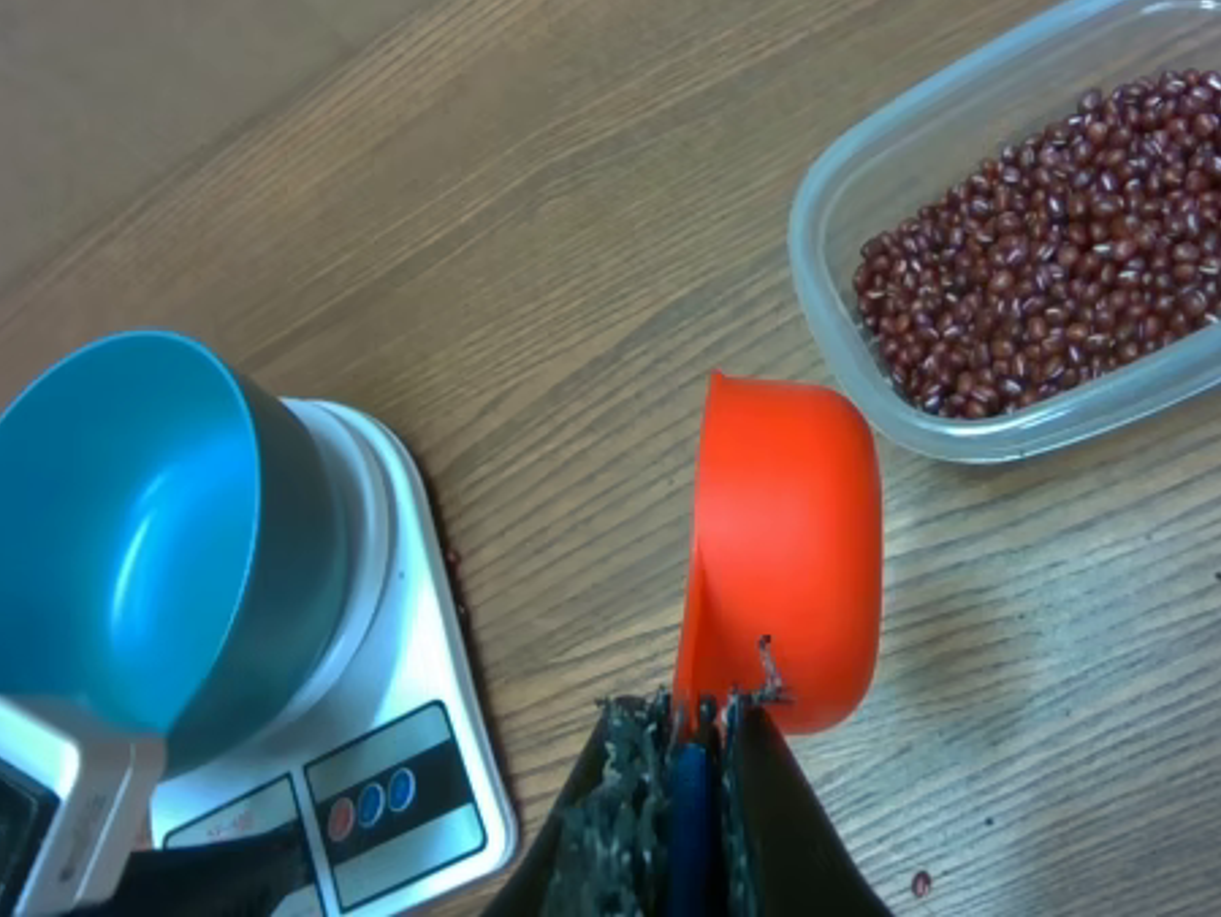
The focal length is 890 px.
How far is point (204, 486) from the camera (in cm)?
37.2
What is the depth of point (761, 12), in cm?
40.0
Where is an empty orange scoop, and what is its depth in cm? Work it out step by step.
Position in the image: (782, 552)
Edges: (690, 550), (879, 571)
Size in pixels = √((879 - 690)² + (571 - 550)²) = 190 px
True size ≈ 2.8 cm
Distance from the camera = focal length · true size / size in pixels = 890 · 2.8 / 190 = 13.1 cm
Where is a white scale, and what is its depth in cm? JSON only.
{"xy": [411, 657], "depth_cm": 33.4}
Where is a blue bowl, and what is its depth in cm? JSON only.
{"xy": [85, 538], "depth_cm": 36.4}
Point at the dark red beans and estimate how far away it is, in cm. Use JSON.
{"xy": [1102, 199], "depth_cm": 26.7}
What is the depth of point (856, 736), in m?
0.290
